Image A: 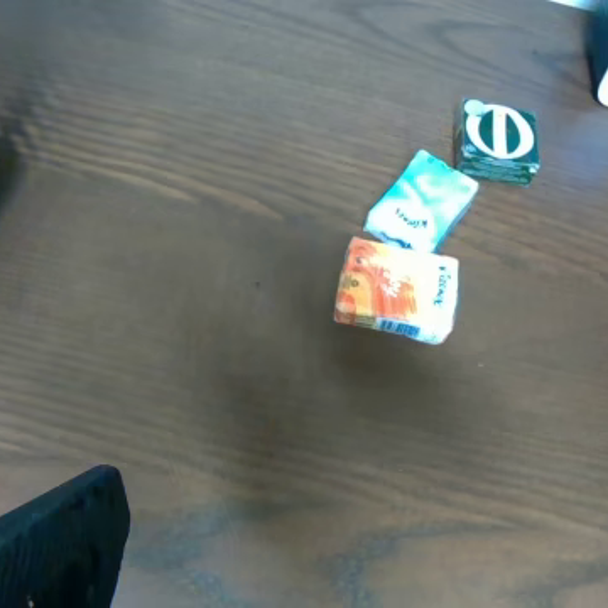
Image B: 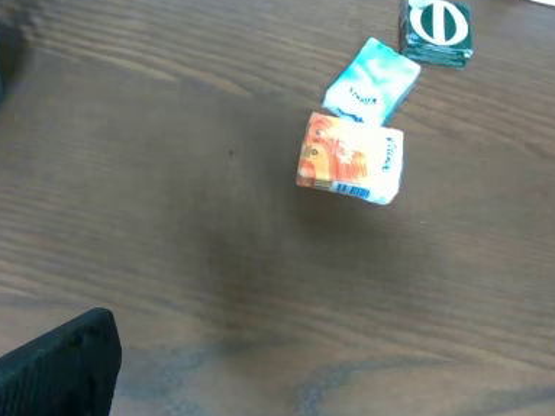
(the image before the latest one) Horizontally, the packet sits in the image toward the right.
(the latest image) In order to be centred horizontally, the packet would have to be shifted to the left.
